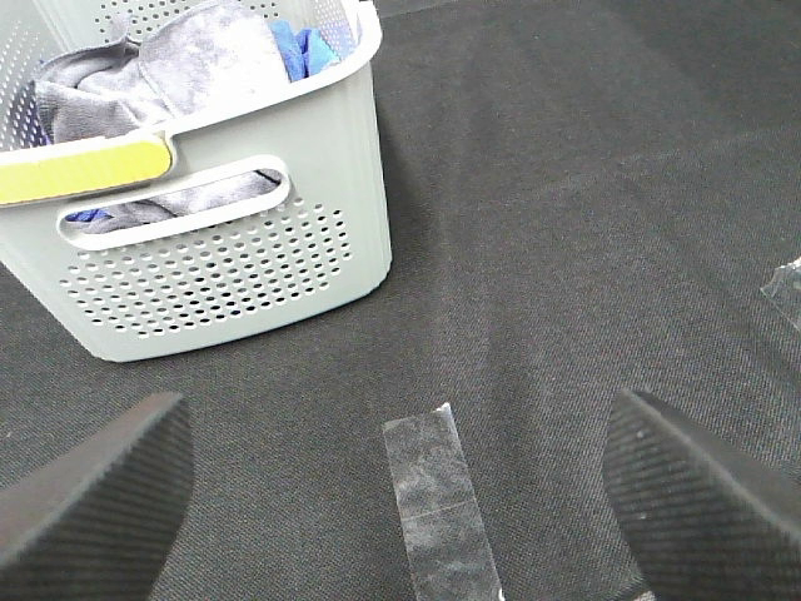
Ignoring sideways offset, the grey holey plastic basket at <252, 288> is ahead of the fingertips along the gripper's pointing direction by 27.0 cm.
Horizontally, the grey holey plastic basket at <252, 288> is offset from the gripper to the left.
